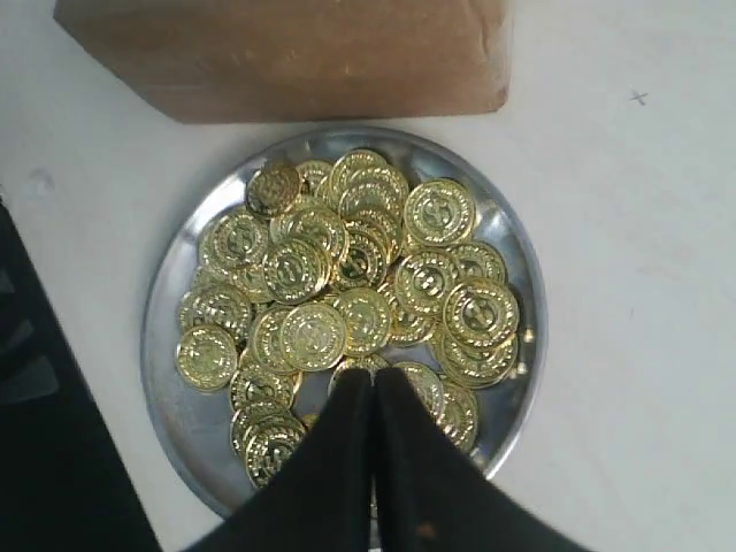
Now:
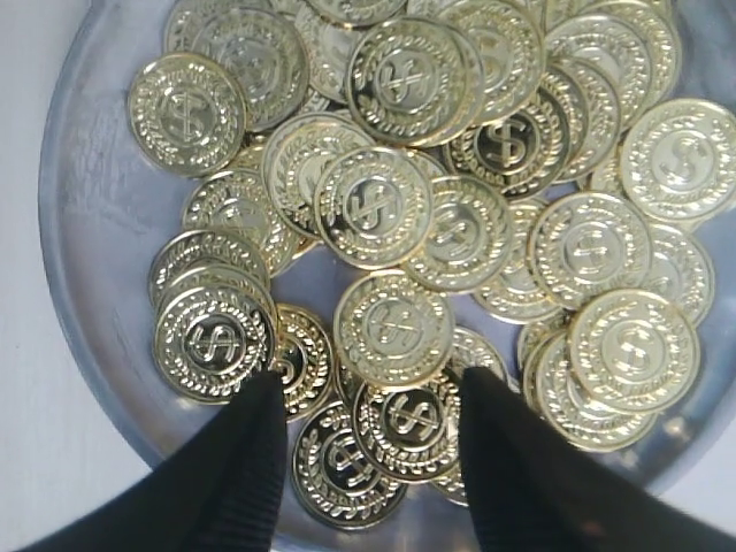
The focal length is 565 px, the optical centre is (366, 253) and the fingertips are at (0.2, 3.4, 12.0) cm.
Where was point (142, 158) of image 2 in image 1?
[198, 392]
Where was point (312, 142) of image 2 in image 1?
[266, 326]
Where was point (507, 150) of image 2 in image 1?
[357, 266]
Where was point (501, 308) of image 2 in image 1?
[409, 340]
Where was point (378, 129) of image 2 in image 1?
[293, 299]
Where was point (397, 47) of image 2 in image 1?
[278, 260]
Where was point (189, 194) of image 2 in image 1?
[228, 394]
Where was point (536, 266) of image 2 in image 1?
[409, 308]
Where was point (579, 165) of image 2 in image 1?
[394, 248]
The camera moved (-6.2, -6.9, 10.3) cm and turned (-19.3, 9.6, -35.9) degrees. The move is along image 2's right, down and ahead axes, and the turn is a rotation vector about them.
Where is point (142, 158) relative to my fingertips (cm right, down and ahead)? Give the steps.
In image 1: (198, 392)
Lens distortion: small
With the camera's turn undone = (198, 392) rotated by (19.3, -9.6, 35.9) degrees = (98, 48)
Parallax in y = 48 - 158 = -110 px
Pixels from centre = 48 - 253 = -205 px
Depth = (focal length * move down - pixels from centre * move ahead) / parallax = (565 * (-6.9) - (-205) * 10.3) / (-110) = (-3898.5 - (-2111.5)) / (-110) = -1787 / (-110) = 16.2 cm
Right of the camera = (x - centre x) * depth / focal length = (142 - 366) * 16.2 / 565 = -6.4 cm
Down from the camera = (y - centre y) * depth / focal length = (158 - 253) * 16.2 / 565 = -2.7 cm
From the fingertips = (right, down, depth) - fingertips = (-6.4, -2.7, 16.2) - (0.2, 3.4, 12.0) = (-6.6, -6.1, 4.2) cm
Between the fingers? no
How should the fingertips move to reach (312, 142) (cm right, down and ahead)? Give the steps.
In image 1: (266, 326)
Lens distortion: small
With the camera's turn undone = (266, 326) rotated by (19.3, -9.6, 35.9) degrees = (200, 34)
Parallax in x = 200 - 312 = -112 px
Pixels from centre = 200 - 366 = -166 px
Depth = (focal length * move right - pixels from centre * move ahead) / parallax = (565 * (-6.2) - (-166) * 10.3) / (-112) = (-3503 - (-1709.8)) / (-112) = -1793.2 / (-112) = 16.0 cm
Right of the camera = (x - centre x) * depth / focal length = (312 - 366) * 16.0 / 565 = -1.5 cm
Down from the camera = (y - centre y) * depth / focal length = (142 - 253) * 16.0 / 565 = -3.1 cm
From the fingertips = (right, down, depth) - fingertips = (-1.5, -3.1, 16.0) - (0.2, 3.4, 12.0) = (-1.7, -6.5, 4.0) cm
Between the fingers? no
